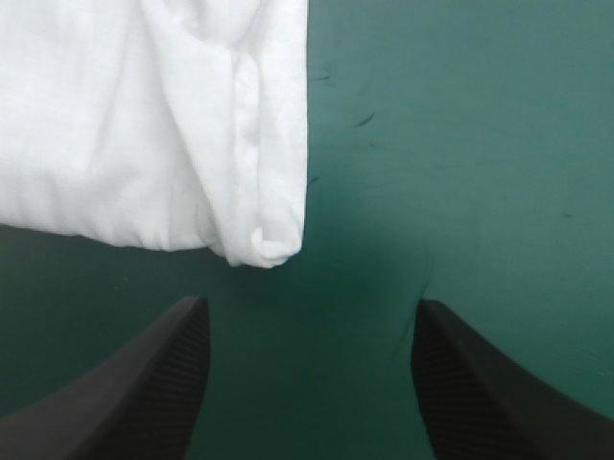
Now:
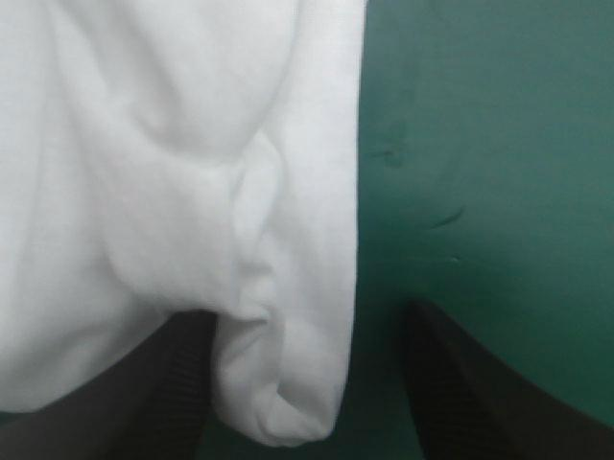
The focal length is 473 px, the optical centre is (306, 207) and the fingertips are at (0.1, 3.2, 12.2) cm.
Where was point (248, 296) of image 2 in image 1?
[242, 155]
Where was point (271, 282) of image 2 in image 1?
[256, 152]
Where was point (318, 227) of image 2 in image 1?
[283, 117]
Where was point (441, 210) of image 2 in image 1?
[361, 114]
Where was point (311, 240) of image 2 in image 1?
[279, 125]
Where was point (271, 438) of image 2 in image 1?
[266, 261]
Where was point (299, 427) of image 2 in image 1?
[282, 250]
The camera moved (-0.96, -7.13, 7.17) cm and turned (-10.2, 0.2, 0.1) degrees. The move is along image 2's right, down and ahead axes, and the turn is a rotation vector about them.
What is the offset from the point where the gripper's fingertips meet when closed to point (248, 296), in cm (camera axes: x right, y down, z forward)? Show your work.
In image 1: (242, 155)
Lens distortion: small
Without the rotation = (242, 155) rotated by (10.2, -0.2, -0.1) degrees = (238, 67)
Parallax in y = 67 - 296 = -229 px
Pixels from centre = 67 - 207 = -140 px
Depth = (focal length * move down - pixels from centre * move ahead) / parallax = (473 * (-7.13) - (-140) * 7.17) / (-229) = (-3372.49 - (-1003.8)) / (-229) = -2368.69 / (-229) = 10.3 cm
Right of the camera = (x - centre x) * depth / focal length = (248 - 306) * 10.3 / 473 = -1.3 cm
Down from the camera = (y - centre y) * depth / focal length = (296 - 207) * 10.3 / 473 = 1.9 cm
From the fingertips = (right, down, depth) - fingertips = (-1.3, 1.9, 10.3) - (0.1, 3.2, 12.2) = (-1.4, -1.3, -1.9) cm
Is that point where the fingertips would close? no
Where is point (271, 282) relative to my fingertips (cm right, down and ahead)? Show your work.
In image 1: (256, 152)
Lens distortion: small
Without the rotation = (256, 152) rotated by (10.2, -0.2, -0.1) degrees = (252, 64)
Parallax in y = 64 - 282 = -218 px
Pixels from centre = 64 - 207 = -143 px
Depth = (focal length * move down - pixels from centre * move ahead) / parallax = (473 * (-7.13) - (-143) * 7.17) / (-218) = (-3372.49 - (-1025.31)) / (-218) = -2347.18 / (-218) = 10.8 cm
Right of the camera = (x - centre x) * depth / focal length = (271 - 306) * 10.8 / 473 = -0.8 cm
Down from the camera = (y - centre y) * depth / focal length = (282 - 207) * 10.8 / 473 = 1.7 cm
From the fingertips = (right, down, depth) - fingertips = (-0.8, 1.7, 10.8) - (0.1, 3.2, 12.2) = (-0.9, -1.5, -1.4) cm
Is that point where the fingertips would close? no
